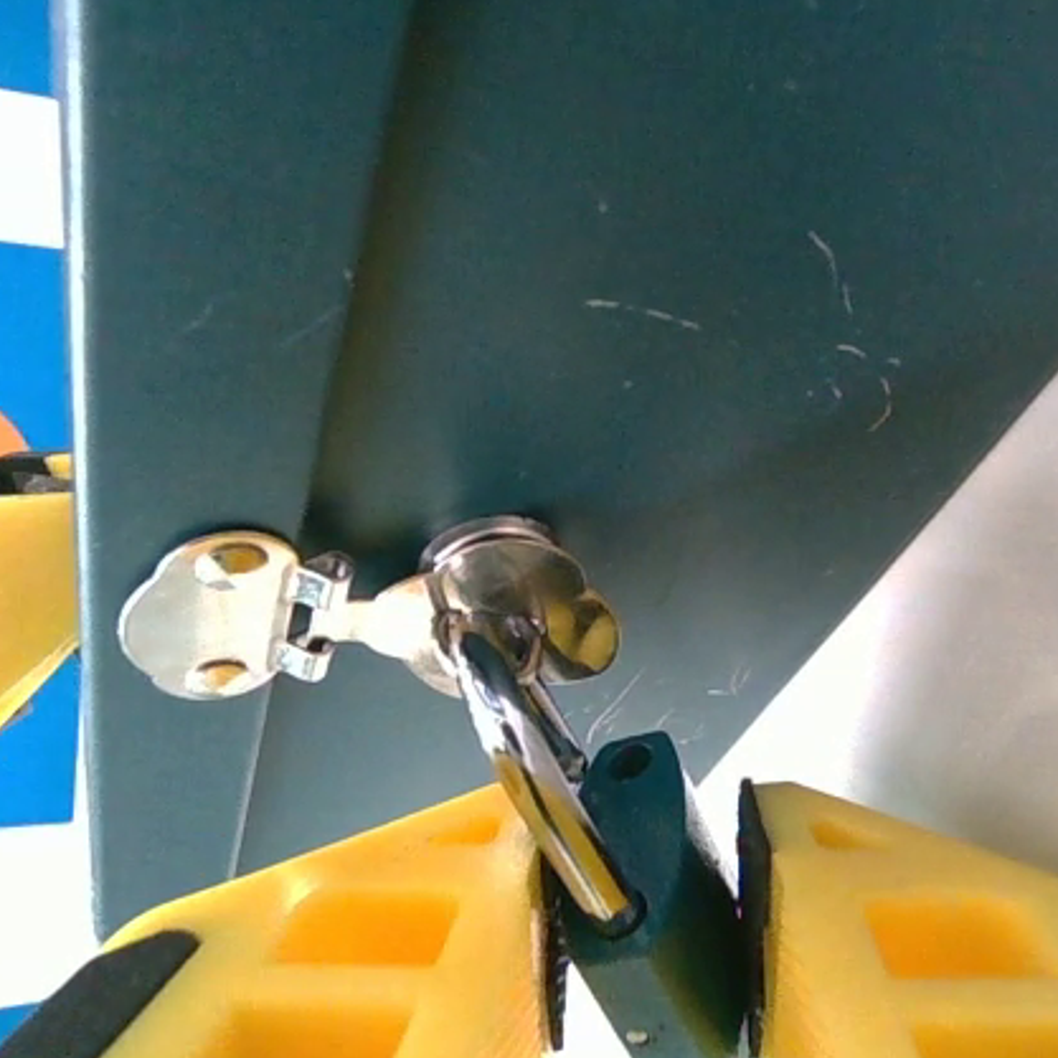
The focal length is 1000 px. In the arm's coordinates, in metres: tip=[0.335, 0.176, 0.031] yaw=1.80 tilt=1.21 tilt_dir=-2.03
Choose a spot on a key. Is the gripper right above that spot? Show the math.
Key: at (216, 617)
Where the gripper would land: (879, 809)
Gap right in the image: about 0.002 m
Gap up in the image: about 0.019 m
Image right, in the arm's axes = (cos(yaw), sin(yaw)) = (cos(1.80), sin(1.80)) = (-0.227, 0.974)
Image up, in the arm's axes = (-sin(yaw), cos(yaw)) = (-0.974, -0.227)
Move = gap right * image right + gap up * image up = 0.002 * (-0.227, 0.974) + 0.019 * (-0.974, -0.227) = (-0.019, -0.002) m
Goal = tip + move = (0.335, 0.176) + (-0.019, -0.002) = (0.316, 0.174) m
Distance to move = sqrt((-0.019)^2 + (-0.002)^2) = 0.019 m
Lined up (within 0.02 m)? 0.019 < 0.02, so yes
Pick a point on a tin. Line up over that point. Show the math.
Tin: at (729, 244)
Where the gripper would land: (879, 809)
Gap right in the image: about 0.034 m, after correcting for the viewing angle (in raw pixels, the point is left of the landing spot)
Gap up in the image: about 0.043 m
Image right, in the arm's axes = (cos(yaw), sin(yaw)) = (cos(1.80), sin(1.80)) = (-0.227, 0.974)
Image up, in the arm's axes = (-sin(yaw), cos(yaw)) = (-0.974, -0.227)
Move = gap right * image right + gap up * image up = 0.034 * (-0.227, 0.974) + 0.043 * (-0.974, -0.227) = (-0.050, 0.023) m
Goal = tip + move = (0.335, 0.176) + (-0.050, 0.023) = (0.285, 0.199) m
Distance to move = sqrt((-0.050)^2 + 0.023^2) = 0.055 m
Lined up already (within 0.02 m)? 0.055 >= 0.02, so no
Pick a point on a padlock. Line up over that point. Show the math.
Padlock: at (663, 874)
Where the gripper would land: (879, 809)
Gap right in the image: about 0.015 m, after correcting for the viewing angle (in raw pixels, the point is left of the landing spot)
Gap up in the image: about 0.000 m
Image right, in the arm's axes = (cos(yaw), sin(yaw)) = (cos(1.80), sin(1.80)) = (-0.227, 0.974)
Image up, in the arm's axes = (-sin(yaw), cos(yaw)) = (-0.974, -0.227)
Move = gap right * image right + gap up * image up = 0.015 * (-0.227, 0.974) + 0.000 * (-0.974, -0.227) = (-0.003, 0.015) m
Goal = tip + move = (0.335, 0.176) + (-0.003, 0.015) = (0.332, 0.191) m
Distance to move = sqrt((-0.003)^2 + 0.015^2) = 0.015 m
Lined up already (within 0.02 m)? 0.015 < 0.02, so yes
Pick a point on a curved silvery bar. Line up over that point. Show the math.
Curved silvery bar: at (556, 815)
Where the gripper would land: (879, 809)
Gap right in the image: about 0.015 m, after correcting for the viewing angle (in raw pixels, the point is left of the landing spot)
Gap up in the image: about 0.005 m
Image right, in the arm's axes = (cos(yaw), sin(yaw)) = (cos(1.80), sin(1.80)) = (-0.227, 0.974)
Image up, in the arm's axes = (-sin(yaw), cos(yaw)) = (-0.974, -0.227)
Move = gap right * image right + gap up * image up = 0.015 * (-0.227, 0.974) + 0.005 * (-0.974, -0.227) = (-0.008, 0.013) m
Goal = tip + move = (0.335, 0.176) + (-0.008, 0.013) = (0.327, 0.189) m
Distance to move = sqrt((-0.008)^2 + 0.013^2) = 0.015 m
Lined up already (within 0.02 m)? 0.015 < 0.02, so yes
